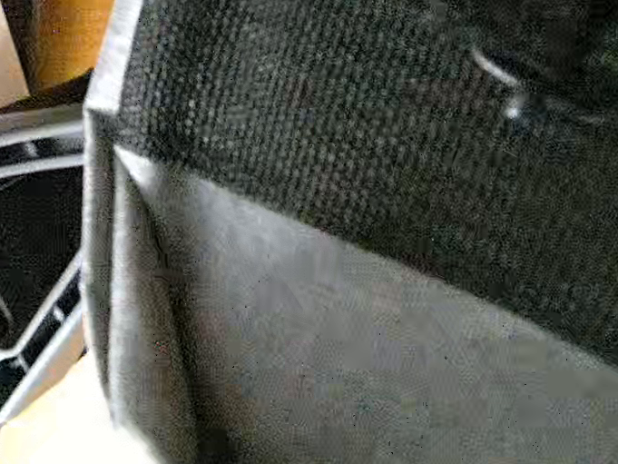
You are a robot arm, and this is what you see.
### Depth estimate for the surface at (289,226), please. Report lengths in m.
0.085 meters

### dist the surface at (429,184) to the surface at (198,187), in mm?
30 millimeters

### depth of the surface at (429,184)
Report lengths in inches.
3.1 inches

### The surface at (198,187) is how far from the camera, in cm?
8.6 centimeters

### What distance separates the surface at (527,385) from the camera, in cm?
8.6 centimeters

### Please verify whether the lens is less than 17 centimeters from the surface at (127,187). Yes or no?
yes

